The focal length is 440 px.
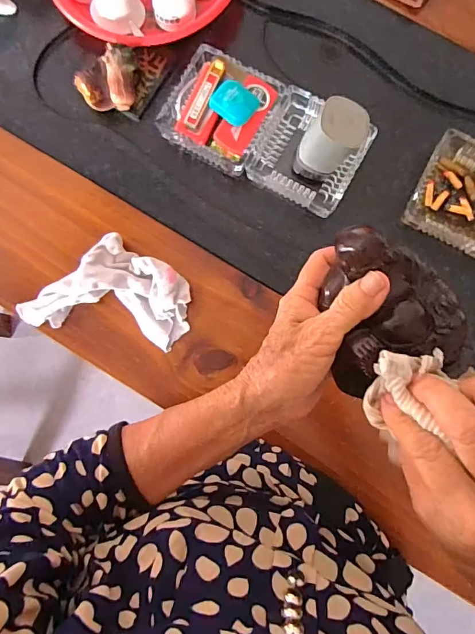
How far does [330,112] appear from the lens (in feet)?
1.510

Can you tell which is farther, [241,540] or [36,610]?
[241,540]

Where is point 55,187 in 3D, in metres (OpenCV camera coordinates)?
(-0.226, -0.161, 0.541)

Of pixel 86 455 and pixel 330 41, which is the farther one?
pixel 330 41

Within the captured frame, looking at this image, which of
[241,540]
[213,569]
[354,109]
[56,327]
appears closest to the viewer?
[213,569]

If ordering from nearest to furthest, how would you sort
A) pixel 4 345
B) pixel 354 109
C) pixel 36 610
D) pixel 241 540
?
pixel 36 610 → pixel 241 540 → pixel 354 109 → pixel 4 345

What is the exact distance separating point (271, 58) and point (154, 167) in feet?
0.685

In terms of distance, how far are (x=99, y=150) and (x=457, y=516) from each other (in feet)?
1.771

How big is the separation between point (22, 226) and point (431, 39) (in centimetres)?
57.1

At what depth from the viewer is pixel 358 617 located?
25.8 centimetres

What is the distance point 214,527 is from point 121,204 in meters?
0.394

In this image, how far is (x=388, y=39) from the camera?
0.567 metres

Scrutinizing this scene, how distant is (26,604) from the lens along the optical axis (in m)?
0.215

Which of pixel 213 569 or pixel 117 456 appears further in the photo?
pixel 117 456

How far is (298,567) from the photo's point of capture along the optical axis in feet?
0.925

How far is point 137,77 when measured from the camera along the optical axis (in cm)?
55.7

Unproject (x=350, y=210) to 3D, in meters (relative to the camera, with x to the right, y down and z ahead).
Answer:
(0.142, -0.134, 0.547)

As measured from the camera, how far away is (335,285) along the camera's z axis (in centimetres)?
28.8

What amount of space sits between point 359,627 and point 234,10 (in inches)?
26.07

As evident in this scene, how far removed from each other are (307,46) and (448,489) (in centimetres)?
56.1

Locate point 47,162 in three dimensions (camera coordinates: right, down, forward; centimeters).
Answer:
(-23.8, -19.4, 54.7)

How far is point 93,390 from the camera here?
1264mm

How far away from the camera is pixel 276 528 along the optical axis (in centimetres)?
31.1
